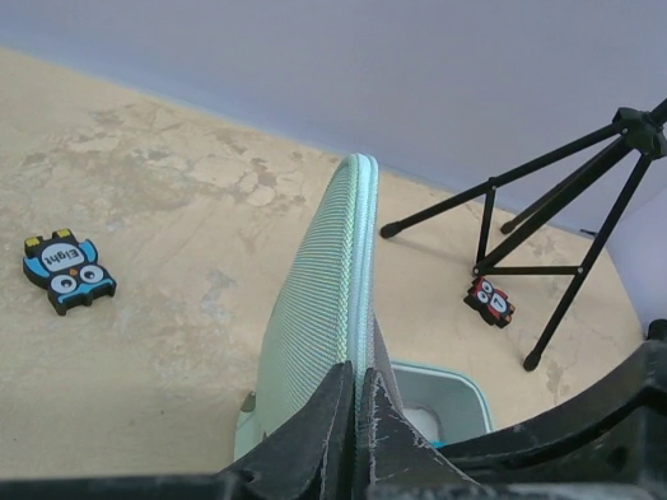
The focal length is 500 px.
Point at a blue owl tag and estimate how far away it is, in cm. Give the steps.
Position in the image: (63, 265)
Opposite edges: (48, 240), (86, 304)
Size in pixels = sqrt((86 - 48)^2 + (304 - 240)^2) = 74 px
Real size: about 6.4 cm
Distance from the camera = focal length * real size / size in pixels = 500 * 6.4 / 74 = 43.2 cm
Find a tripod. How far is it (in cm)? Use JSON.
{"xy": [639, 130], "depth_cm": 49.2}
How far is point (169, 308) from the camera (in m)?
0.460
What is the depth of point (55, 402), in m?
0.374
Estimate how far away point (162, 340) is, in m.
0.441
